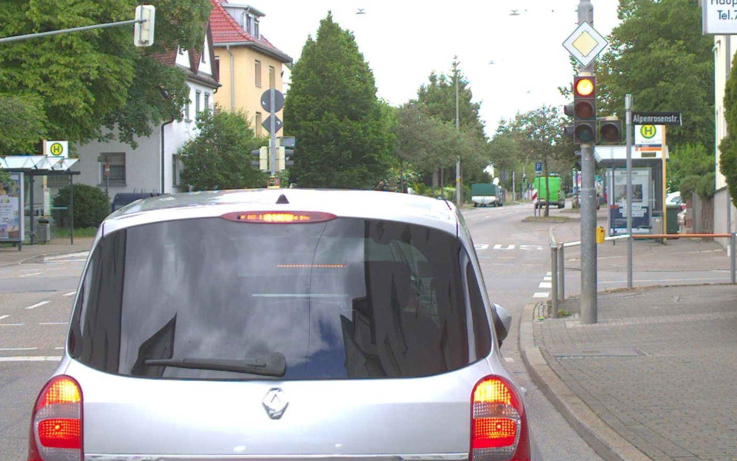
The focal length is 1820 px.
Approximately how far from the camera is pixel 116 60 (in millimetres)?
63940

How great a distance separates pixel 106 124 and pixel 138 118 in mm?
3222

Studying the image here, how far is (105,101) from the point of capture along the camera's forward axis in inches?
2506

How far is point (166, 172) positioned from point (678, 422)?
68.2 metres

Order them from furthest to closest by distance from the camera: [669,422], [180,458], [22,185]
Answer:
[22,185]
[669,422]
[180,458]

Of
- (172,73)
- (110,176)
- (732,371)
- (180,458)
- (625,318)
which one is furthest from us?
(110,176)

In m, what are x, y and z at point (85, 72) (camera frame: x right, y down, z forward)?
(-9.72, -5.38, 62.38)

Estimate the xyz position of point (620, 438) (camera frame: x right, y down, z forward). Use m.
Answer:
(1.56, 1.27, 11.22)

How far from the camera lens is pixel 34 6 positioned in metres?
63.5

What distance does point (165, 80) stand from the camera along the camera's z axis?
6999cm

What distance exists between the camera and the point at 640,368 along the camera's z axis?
15726 mm

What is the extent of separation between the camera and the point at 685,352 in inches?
692

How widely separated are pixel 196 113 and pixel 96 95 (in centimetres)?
1313

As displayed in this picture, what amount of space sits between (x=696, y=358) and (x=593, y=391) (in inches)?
119

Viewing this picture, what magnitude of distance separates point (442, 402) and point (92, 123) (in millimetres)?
60312

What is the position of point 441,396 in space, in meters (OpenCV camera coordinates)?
(0.21, 0.48, 5.31)

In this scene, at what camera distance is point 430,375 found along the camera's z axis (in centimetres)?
534

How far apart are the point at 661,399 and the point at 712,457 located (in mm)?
3154

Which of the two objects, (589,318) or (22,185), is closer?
(589,318)

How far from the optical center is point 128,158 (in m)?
73.9

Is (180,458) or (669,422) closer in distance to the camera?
(180,458)

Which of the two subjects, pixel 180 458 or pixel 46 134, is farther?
pixel 46 134

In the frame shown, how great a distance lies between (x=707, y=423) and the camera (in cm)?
1195
